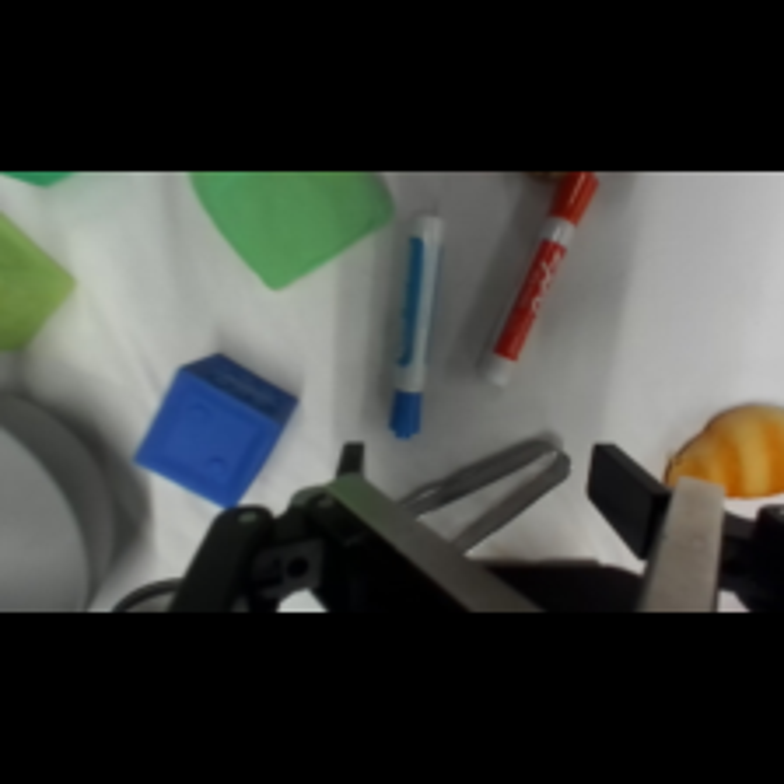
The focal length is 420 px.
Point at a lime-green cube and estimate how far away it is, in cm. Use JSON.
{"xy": [33, 288], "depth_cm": 21.1}
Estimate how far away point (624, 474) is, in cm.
12.6
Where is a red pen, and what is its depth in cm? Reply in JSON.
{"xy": [575, 194], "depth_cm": 21.4}
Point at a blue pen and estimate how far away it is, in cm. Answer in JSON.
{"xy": [428, 232], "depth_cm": 22.7}
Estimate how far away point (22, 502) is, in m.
0.255
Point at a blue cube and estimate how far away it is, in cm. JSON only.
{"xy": [218, 421], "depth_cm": 20.0}
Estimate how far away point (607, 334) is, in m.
0.243
